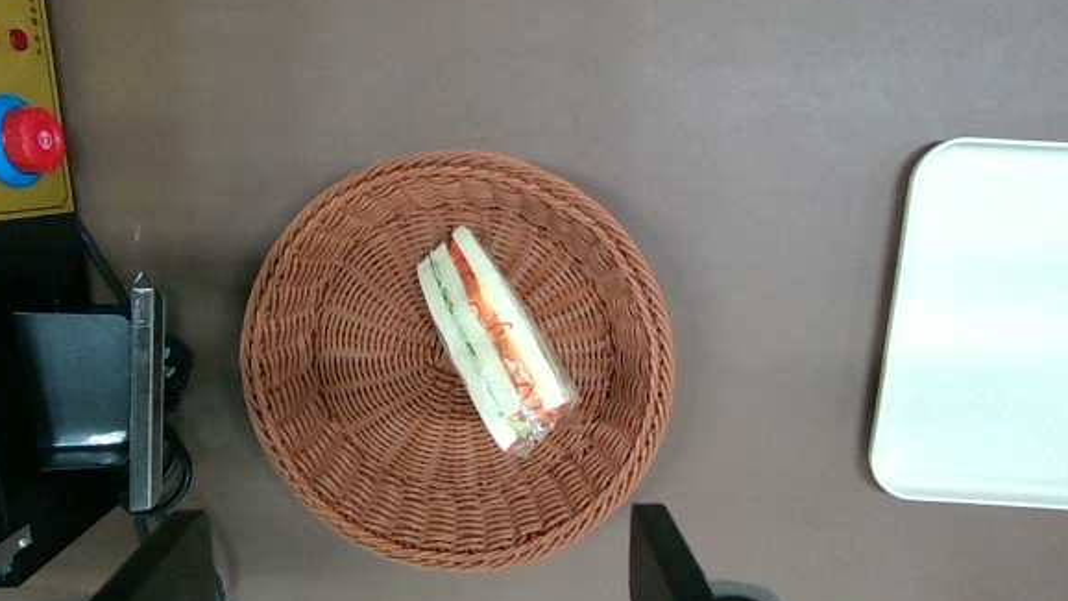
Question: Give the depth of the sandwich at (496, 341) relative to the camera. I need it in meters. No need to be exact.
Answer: about 0.46 m

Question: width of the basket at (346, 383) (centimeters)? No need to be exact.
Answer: about 29 cm

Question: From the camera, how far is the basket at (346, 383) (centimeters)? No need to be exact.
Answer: about 53 cm

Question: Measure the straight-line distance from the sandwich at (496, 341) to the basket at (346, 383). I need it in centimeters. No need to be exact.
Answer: about 14 cm

